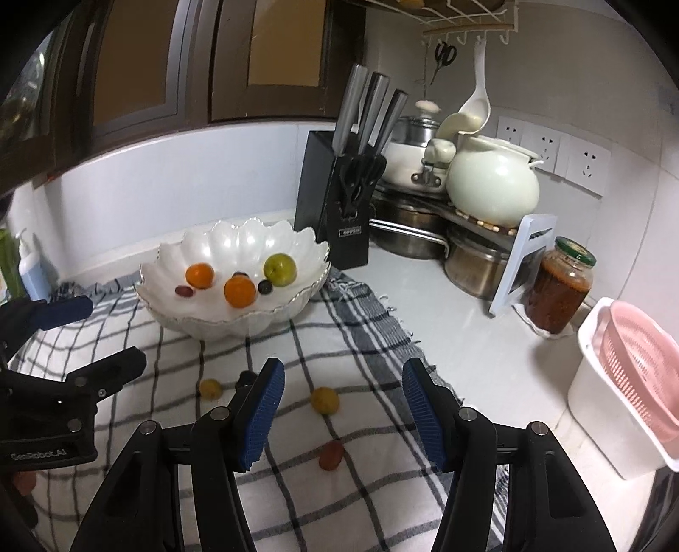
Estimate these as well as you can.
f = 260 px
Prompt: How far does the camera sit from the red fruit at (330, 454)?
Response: It's roughly 18.7 centimetres from the lens.

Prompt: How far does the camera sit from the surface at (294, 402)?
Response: It's roughly 24.0 centimetres from the lens.

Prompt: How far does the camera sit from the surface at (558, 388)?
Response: It's roughly 24.8 centimetres from the lens.

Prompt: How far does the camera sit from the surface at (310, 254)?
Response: It's roughly 40.1 centimetres from the lens.

